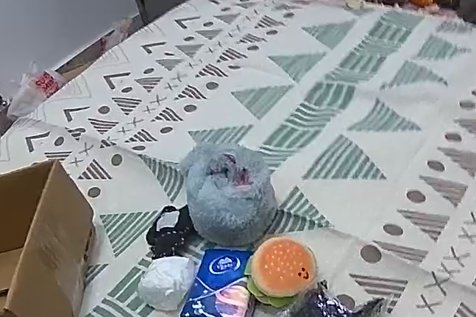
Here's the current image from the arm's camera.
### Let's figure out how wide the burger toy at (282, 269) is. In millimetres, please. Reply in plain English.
From the image, the width of the burger toy at (282, 269) is estimated at 57 mm.

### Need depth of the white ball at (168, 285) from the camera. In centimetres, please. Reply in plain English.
The camera sees the white ball at (168, 285) at a depth of 43.2 cm.

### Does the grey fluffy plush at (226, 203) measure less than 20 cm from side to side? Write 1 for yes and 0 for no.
1

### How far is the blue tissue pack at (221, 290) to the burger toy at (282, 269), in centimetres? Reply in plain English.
Straight-line distance, the blue tissue pack at (221, 290) to the burger toy at (282, 269): 5.1 cm.

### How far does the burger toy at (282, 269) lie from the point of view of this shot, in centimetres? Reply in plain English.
The burger toy at (282, 269) appears at a camera distance of 40.6 cm.

